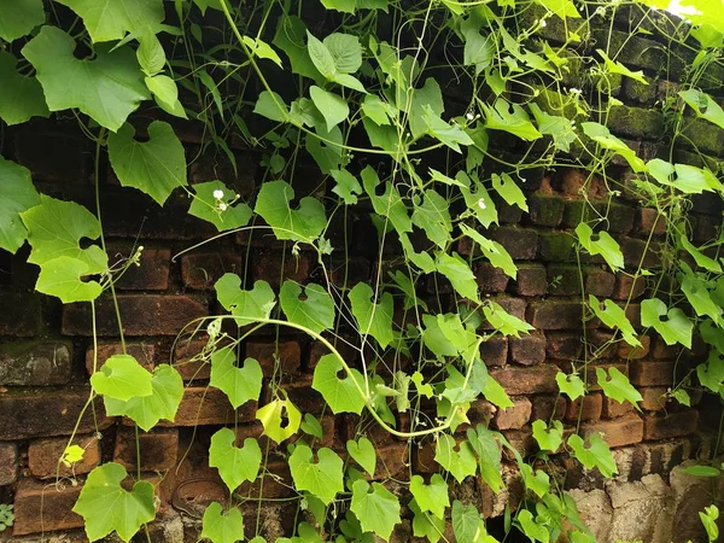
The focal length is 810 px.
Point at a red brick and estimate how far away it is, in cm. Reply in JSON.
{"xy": [135, 315], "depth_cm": 122.4}
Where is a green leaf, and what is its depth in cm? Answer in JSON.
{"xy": [87, 77], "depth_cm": 104.8}
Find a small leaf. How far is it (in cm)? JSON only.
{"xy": [234, 459], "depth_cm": 123.8}
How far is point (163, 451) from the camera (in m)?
1.255
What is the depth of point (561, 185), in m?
1.605
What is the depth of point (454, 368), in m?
1.428
